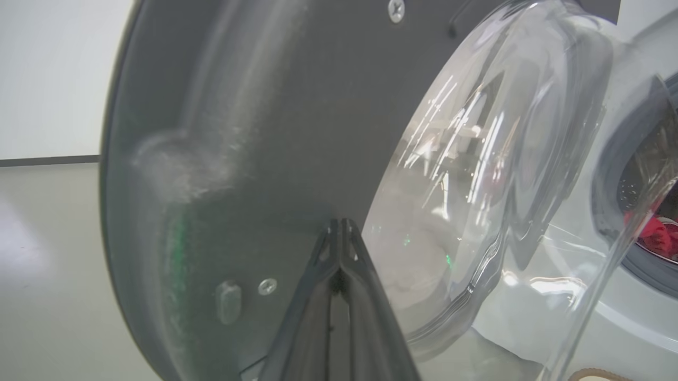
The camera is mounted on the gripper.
Camera distance of pixel (x=620, y=315)? Tell me briefly. Looks like 15.7 inches.
